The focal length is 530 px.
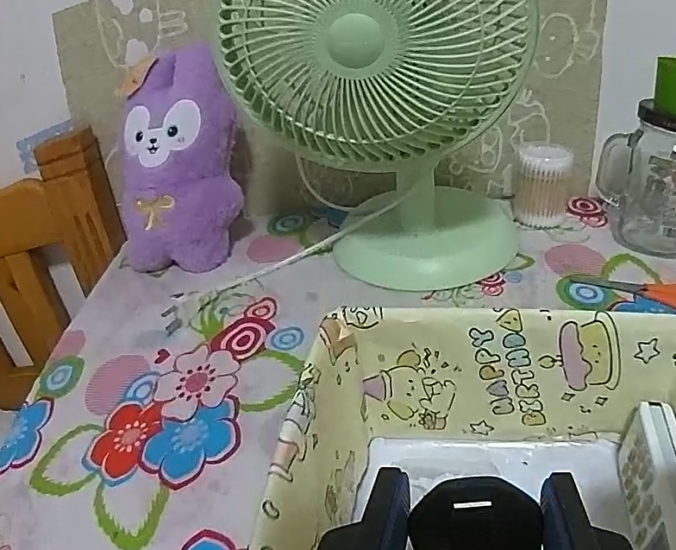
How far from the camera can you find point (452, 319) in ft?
0.801

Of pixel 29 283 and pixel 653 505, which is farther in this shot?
pixel 29 283

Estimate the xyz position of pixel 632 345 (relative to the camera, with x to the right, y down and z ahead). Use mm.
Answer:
(142, 33, 228)

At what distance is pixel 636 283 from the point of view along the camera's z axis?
403mm

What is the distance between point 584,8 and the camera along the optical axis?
0.455m

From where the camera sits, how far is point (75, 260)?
0.598 meters

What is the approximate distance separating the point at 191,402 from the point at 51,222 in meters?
0.363

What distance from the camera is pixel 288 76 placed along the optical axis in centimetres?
33.0

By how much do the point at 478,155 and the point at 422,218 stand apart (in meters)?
0.142

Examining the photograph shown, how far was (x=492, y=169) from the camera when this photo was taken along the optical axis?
1.843ft

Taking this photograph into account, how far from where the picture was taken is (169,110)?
47.8 cm

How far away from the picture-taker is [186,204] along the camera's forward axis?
0.484 meters

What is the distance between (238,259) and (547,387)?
349 mm

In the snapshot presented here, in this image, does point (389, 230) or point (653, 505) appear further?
point (389, 230)

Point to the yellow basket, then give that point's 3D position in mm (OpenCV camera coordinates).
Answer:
[534,349], at (95, 35, 243)

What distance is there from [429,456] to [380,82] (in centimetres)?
22.3

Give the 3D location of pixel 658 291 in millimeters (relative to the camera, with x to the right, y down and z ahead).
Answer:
(267, 8, 388)

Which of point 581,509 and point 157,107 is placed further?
point 157,107
